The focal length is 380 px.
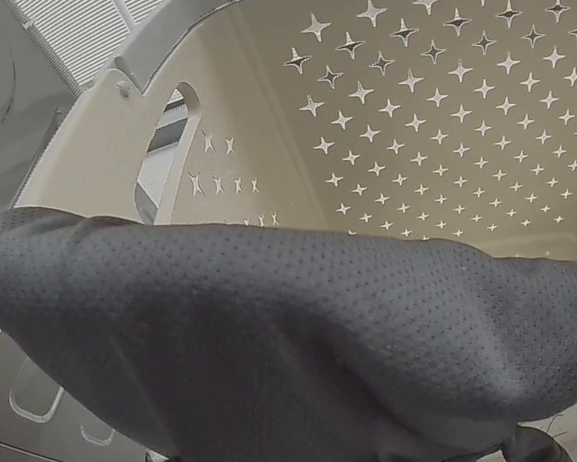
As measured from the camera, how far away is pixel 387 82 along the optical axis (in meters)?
0.29

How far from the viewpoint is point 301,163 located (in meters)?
0.33

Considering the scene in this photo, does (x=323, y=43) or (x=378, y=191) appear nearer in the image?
(x=323, y=43)

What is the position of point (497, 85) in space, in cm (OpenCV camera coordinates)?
(16.9, -12.0, 28.0)

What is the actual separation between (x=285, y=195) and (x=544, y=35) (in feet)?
0.82

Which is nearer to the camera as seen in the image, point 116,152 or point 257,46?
point 116,152

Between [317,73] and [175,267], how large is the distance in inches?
10.02

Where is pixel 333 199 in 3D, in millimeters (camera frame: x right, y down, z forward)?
(44, -32, 377)

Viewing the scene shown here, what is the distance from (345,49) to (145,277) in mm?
257

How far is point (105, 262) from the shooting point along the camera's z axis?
0.07m

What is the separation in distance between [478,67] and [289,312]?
292 mm

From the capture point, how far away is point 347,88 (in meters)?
0.29

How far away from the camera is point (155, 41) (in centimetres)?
19.4

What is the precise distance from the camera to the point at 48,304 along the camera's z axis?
0.07m

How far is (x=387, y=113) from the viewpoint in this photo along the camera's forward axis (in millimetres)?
307

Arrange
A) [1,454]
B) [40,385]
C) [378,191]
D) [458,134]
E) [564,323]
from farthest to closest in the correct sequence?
[378,191]
[458,134]
[40,385]
[1,454]
[564,323]

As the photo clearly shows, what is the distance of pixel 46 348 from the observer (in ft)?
0.23

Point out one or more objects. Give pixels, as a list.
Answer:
- garment (281,355)
